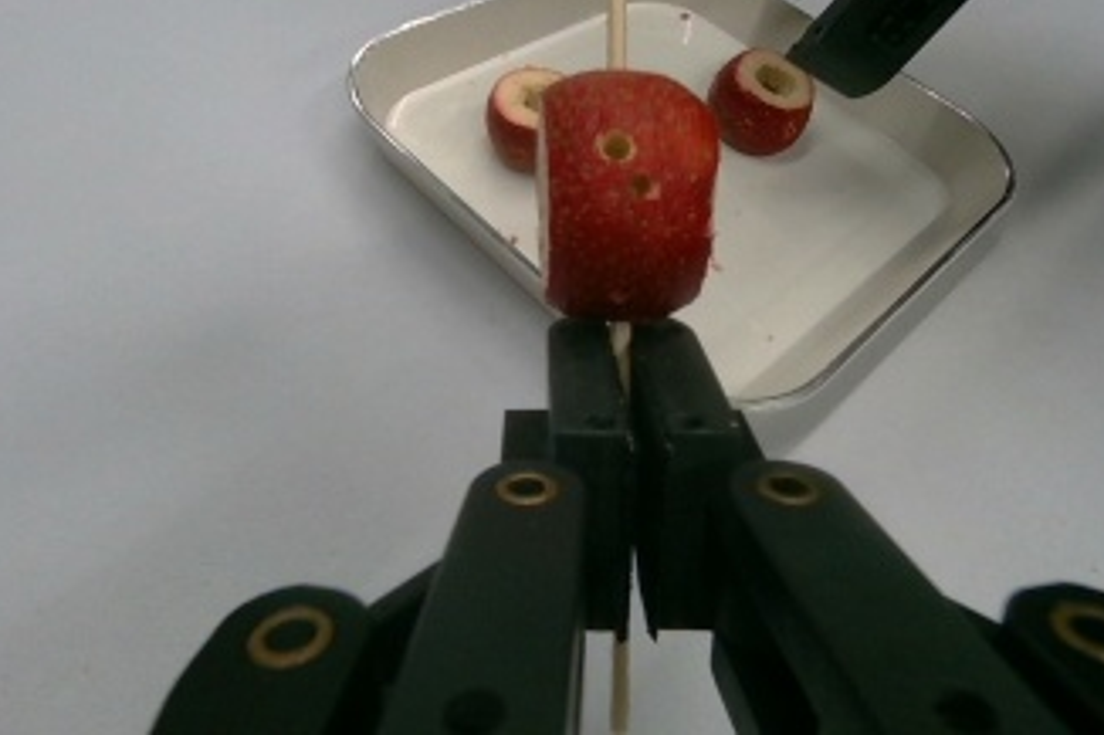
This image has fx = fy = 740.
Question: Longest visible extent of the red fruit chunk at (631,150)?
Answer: 3.0 cm

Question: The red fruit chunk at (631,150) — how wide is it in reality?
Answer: 2.1 cm

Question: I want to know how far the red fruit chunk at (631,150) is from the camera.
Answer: 8.5 cm

